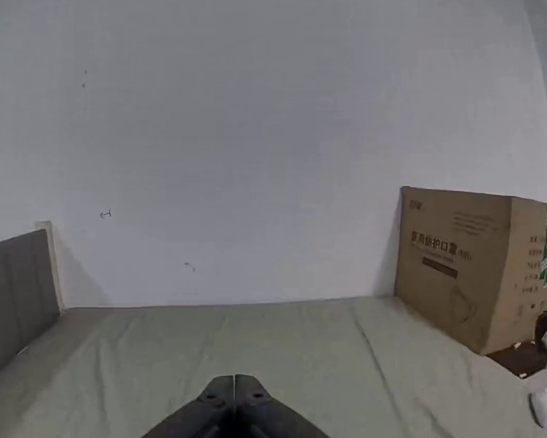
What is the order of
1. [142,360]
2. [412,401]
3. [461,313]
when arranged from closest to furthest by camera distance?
[412,401] < [142,360] < [461,313]

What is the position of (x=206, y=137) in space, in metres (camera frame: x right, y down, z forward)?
(-0.249, -0.317, 1.107)

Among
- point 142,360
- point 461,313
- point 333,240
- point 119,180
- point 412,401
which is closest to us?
point 412,401

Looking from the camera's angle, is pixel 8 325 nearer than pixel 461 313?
Yes

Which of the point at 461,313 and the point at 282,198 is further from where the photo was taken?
the point at 282,198

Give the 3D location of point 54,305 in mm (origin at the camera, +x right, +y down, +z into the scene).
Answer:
(-880, 334, 951)

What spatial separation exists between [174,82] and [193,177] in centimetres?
39.4

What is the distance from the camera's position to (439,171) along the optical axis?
1312mm

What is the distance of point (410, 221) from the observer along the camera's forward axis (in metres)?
1.237

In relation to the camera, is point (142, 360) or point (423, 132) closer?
point (142, 360)

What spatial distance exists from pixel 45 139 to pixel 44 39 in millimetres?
487

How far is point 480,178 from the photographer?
4.490 ft

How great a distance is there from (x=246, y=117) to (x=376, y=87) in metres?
0.593

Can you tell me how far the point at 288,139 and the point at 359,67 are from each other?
47.6 centimetres

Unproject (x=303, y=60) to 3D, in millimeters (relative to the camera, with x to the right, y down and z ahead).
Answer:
(141, -659, 1142)

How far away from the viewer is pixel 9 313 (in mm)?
650

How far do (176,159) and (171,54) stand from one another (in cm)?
43.8

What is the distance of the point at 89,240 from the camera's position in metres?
1.048

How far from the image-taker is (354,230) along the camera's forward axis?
1.259 m

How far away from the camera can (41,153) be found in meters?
0.968

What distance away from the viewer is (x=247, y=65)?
110.5 centimetres

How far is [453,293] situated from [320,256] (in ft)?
1.820

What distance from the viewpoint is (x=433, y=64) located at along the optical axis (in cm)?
124.9
